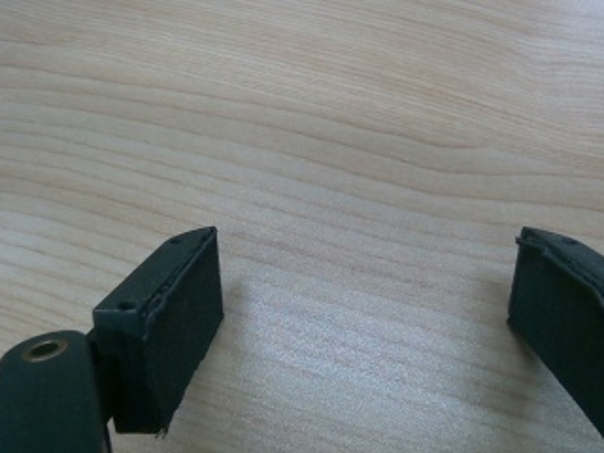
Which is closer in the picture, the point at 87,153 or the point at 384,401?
the point at 384,401

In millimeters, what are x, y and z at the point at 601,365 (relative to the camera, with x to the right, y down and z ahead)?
(47, 22, 61)

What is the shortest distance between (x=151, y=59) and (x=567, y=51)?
0.153 metres

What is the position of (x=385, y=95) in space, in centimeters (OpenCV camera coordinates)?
(2.9, -4.5, 13.8)

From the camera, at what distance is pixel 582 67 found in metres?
0.139

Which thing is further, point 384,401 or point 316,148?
point 316,148

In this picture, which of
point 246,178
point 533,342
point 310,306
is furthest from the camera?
point 246,178

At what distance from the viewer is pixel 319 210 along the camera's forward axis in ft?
0.386

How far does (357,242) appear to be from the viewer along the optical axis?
112 millimetres

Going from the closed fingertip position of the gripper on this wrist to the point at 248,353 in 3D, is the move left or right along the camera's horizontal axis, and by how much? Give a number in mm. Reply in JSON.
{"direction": "left", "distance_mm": 30}

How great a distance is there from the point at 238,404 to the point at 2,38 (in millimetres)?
166

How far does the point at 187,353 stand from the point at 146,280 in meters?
0.016

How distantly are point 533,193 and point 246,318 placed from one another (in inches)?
3.49

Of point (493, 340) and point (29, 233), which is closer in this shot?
point (493, 340)

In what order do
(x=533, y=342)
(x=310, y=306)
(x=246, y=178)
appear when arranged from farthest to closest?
1. (x=246, y=178)
2. (x=310, y=306)
3. (x=533, y=342)

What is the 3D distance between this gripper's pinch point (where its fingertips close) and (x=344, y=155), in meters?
0.032

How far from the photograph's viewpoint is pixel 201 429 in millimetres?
92

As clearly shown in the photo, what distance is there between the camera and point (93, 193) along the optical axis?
0.412 ft

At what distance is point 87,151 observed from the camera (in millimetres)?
134

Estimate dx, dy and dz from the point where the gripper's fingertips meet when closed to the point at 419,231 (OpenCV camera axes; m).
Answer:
(0.016, -0.005, 0.001)

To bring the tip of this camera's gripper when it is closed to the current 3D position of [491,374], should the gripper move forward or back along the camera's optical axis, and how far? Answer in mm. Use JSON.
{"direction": "back", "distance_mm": 19}

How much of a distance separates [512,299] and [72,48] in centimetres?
17.3

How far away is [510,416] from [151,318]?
3.11 inches

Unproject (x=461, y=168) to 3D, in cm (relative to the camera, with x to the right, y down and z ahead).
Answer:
(4.8, -1.7, 12.1)

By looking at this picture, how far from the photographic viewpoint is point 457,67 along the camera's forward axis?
0.469 ft

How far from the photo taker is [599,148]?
0.122 metres

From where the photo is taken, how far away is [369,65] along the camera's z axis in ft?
0.479
